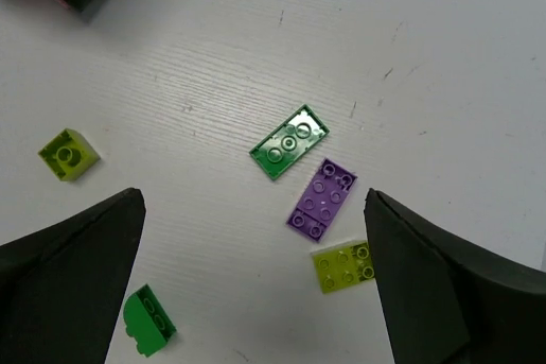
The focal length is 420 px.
[request] Would the claim 'the yellow-green brick at (x=345, y=265) sits to the left of the green rounded brick at (x=150, y=319) from the camera's view' be a mistake?
[reply] yes
[request] As a diptych made by cutting this image in two, which panel shows the green rounded brick at (x=150, y=319), right or left?
[reply] left
